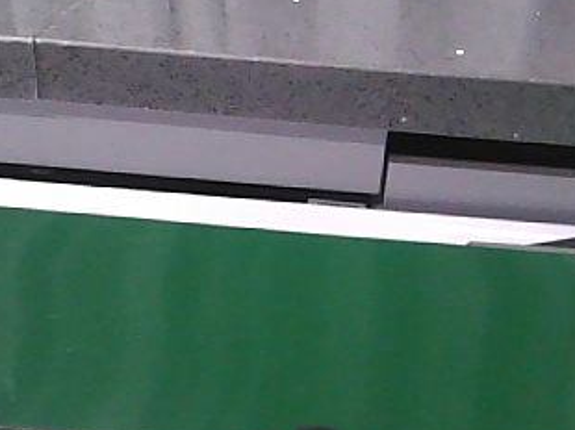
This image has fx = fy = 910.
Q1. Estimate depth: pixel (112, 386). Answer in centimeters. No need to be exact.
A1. 30 centimeters

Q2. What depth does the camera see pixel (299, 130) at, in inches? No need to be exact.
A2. 23 inches

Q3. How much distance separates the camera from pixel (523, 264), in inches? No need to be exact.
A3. 16 inches

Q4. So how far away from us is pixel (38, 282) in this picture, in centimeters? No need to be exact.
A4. 36 centimeters

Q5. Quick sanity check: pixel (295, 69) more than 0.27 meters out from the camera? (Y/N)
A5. Y

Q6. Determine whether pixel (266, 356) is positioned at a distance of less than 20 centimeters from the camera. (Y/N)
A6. N

